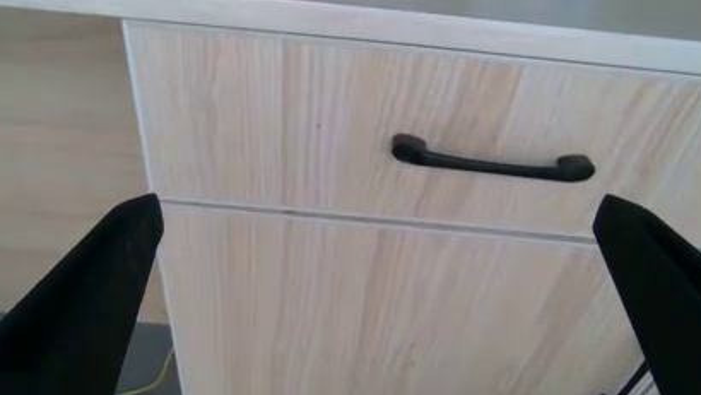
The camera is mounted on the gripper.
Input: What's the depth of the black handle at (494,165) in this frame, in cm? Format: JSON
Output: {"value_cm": 35.0}
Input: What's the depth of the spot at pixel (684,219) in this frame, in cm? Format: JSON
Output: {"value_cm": 40.1}
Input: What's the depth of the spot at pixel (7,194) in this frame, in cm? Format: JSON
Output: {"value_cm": 102.8}
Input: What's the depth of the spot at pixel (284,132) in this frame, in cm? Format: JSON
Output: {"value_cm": 35.7}
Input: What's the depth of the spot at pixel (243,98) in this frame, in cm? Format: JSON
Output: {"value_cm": 34.2}
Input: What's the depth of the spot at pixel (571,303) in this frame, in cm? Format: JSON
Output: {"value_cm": 45.8}
